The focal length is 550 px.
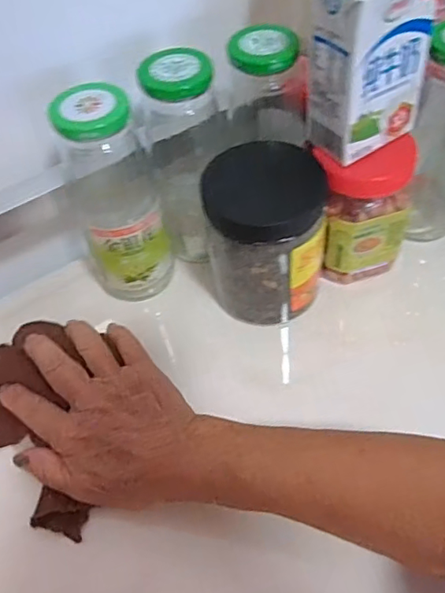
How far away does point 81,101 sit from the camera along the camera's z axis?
1.099 ft

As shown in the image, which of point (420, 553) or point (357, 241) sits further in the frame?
point (357, 241)

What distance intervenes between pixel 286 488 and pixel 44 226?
0.30 meters

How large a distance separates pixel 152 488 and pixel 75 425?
6.6 centimetres

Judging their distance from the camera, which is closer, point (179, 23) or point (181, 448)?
point (181, 448)

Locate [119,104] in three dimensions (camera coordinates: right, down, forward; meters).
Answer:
(-0.063, -0.118, 0.338)

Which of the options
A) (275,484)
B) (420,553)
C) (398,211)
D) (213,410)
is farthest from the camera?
(213,410)

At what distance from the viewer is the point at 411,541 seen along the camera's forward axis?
0.852ft

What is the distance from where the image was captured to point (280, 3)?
38.4cm

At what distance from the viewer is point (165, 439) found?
32.2 cm

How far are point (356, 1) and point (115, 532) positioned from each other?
336 mm

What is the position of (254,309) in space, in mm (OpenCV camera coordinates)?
(24, 10, 414)

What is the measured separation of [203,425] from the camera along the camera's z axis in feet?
1.09

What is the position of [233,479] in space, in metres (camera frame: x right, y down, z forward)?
(0.006, 0.099, 0.298)

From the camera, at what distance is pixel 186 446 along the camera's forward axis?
314 mm

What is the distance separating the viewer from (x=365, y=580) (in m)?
0.31

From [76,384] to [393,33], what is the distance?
29.1 centimetres

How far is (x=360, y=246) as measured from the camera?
403mm

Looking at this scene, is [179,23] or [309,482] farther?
[179,23]

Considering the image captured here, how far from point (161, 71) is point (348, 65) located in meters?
0.12

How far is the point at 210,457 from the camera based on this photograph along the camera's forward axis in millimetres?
304

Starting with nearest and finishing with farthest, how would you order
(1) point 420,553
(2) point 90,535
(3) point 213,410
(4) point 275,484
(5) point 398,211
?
(1) point 420,553 < (4) point 275,484 < (2) point 90,535 < (5) point 398,211 < (3) point 213,410

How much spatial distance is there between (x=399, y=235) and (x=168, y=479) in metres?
0.24
